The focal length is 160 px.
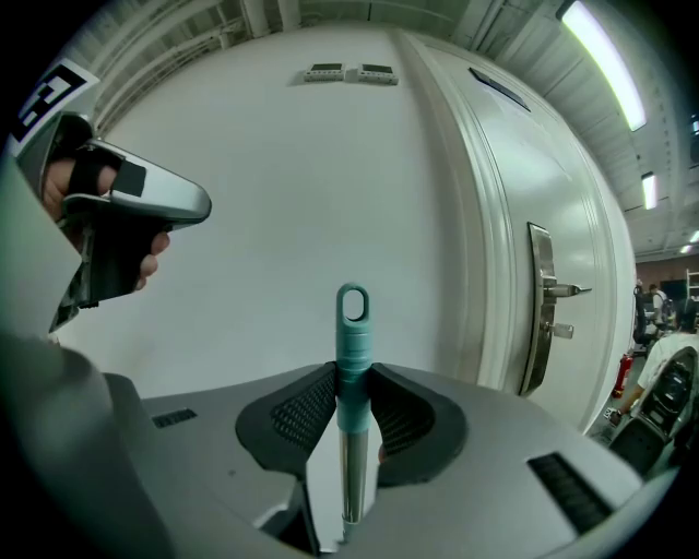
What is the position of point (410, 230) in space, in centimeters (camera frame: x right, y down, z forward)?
(7.2, -6.3, 19.8)

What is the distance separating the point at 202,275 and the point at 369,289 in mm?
227

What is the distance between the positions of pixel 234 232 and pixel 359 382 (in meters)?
0.23

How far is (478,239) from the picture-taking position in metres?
0.18

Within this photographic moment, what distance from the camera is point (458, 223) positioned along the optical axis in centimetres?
20.2

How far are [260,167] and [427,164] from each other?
247 mm

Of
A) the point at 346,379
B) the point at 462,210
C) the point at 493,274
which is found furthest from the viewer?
the point at 462,210

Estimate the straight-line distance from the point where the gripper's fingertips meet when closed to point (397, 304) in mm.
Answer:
107

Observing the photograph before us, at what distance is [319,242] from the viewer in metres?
0.19

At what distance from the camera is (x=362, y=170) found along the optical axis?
20.0cm

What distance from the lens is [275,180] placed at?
192mm

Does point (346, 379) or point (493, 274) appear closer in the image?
point (346, 379)

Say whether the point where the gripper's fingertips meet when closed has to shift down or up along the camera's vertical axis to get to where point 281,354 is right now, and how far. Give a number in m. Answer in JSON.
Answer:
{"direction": "down", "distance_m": 0.036}

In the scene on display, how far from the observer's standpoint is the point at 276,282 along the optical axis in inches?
7.32

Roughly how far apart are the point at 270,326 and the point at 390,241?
0.585 feet

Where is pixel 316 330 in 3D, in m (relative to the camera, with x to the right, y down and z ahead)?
(-0.043, 0.058, 0.185)

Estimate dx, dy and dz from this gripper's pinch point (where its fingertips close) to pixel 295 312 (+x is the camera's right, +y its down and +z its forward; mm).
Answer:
(-60, -15, 79)

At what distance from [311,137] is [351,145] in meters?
0.06

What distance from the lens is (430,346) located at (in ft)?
0.63

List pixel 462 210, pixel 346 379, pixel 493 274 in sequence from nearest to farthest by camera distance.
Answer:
pixel 346 379 < pixel 493 274 < pixel 462 210

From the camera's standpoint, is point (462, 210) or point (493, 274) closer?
point (493, 274)

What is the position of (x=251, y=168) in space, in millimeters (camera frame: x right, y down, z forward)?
(-148, -164, 192)

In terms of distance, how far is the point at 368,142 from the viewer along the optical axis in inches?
8.05

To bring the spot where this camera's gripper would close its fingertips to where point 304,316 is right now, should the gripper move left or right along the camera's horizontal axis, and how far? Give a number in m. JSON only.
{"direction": "left", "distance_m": 0.050}

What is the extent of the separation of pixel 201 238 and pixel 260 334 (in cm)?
16.3

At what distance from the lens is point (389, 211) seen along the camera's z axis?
198 millimetres
